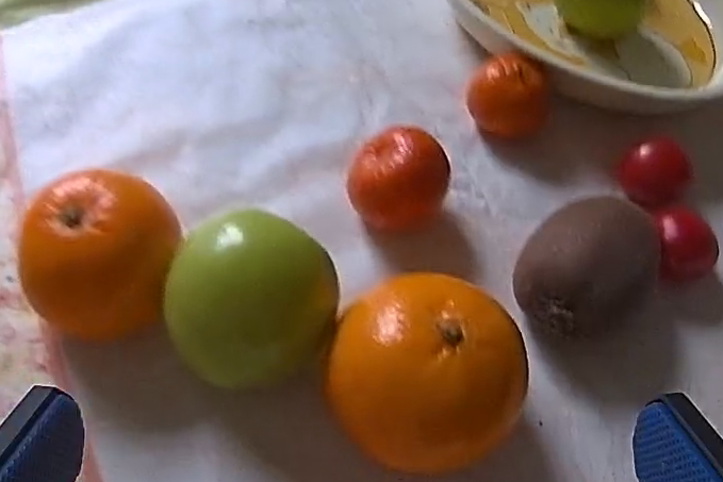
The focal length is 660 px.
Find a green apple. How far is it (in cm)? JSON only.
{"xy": [255, 289], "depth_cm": 18.1}
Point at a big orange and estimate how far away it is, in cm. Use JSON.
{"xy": [426, 381], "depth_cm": 16.9}
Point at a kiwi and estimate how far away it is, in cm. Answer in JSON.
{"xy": [591, 255], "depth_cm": 21.2}
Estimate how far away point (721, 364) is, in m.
0.229
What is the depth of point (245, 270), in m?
0.181
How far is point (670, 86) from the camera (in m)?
0.314
